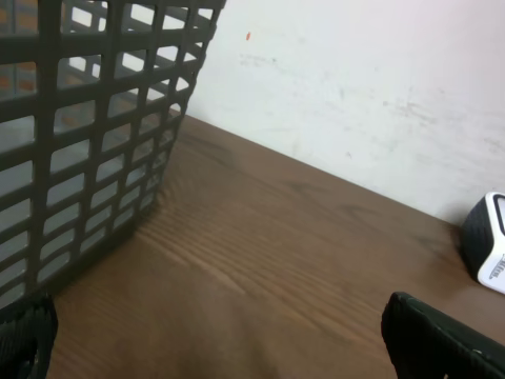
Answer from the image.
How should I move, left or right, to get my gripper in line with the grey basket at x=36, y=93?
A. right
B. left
B
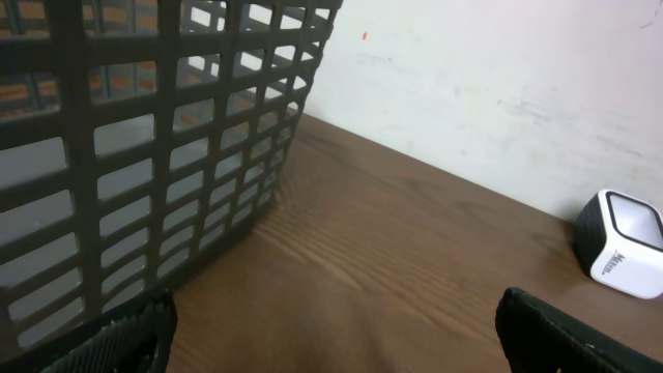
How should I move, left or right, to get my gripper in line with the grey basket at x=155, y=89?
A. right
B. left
B
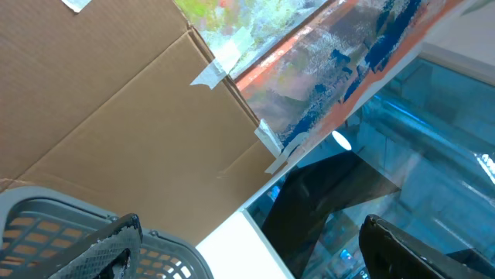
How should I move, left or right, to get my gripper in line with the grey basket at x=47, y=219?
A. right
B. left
B
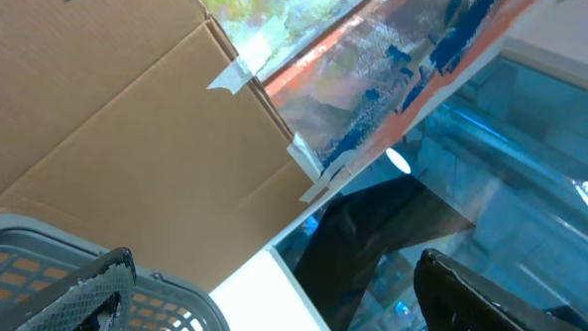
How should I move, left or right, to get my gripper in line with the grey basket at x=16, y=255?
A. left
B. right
A
